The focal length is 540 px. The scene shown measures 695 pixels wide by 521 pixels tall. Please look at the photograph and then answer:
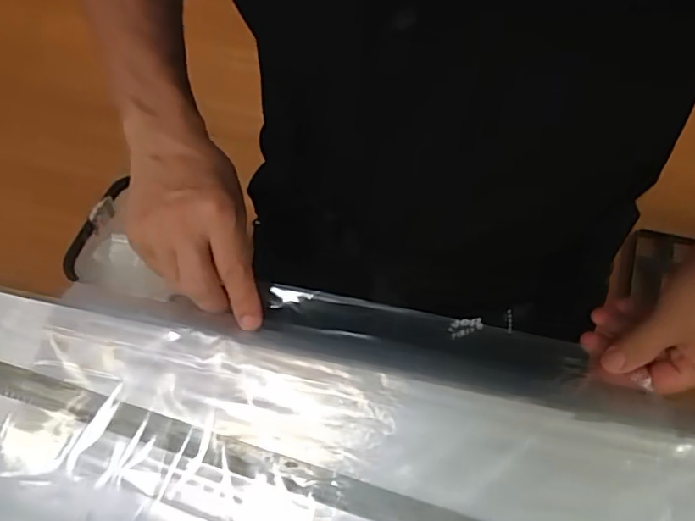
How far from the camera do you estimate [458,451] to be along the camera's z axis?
0.337m

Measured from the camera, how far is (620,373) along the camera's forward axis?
1.193 ft

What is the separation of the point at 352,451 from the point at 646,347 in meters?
0.212

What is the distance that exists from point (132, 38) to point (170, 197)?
5.16 inches

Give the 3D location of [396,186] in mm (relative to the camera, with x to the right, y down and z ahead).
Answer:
(45, -64, 491)

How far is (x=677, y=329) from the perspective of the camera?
1.137 ft

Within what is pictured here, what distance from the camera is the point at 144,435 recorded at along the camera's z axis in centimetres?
35.7

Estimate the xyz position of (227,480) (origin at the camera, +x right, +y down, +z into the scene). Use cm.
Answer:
(-7.7, 14.3, 34.3)

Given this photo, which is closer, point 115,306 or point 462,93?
point 462,93

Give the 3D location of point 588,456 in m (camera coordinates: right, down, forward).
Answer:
(0.154, 0.125, 0.327)

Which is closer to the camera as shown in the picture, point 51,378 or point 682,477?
point 682,477

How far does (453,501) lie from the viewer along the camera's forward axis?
32.4cm

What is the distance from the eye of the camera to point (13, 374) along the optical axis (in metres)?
0.384

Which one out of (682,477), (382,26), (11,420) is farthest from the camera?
(382,26)

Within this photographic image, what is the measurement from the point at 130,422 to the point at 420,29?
380mm

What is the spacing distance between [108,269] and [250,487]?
2.426ft

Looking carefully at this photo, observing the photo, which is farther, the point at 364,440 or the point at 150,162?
the point at 150,162

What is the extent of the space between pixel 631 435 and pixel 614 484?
0.035m

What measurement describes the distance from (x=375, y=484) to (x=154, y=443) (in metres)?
0.145

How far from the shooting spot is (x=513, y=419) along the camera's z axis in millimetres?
341

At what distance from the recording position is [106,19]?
420 millimetres

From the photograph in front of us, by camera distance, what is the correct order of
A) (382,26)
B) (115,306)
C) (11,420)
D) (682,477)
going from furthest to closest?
(115,306)
(382,26)
(11,420)
(682,477)

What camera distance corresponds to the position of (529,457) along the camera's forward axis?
33.1 centimetres
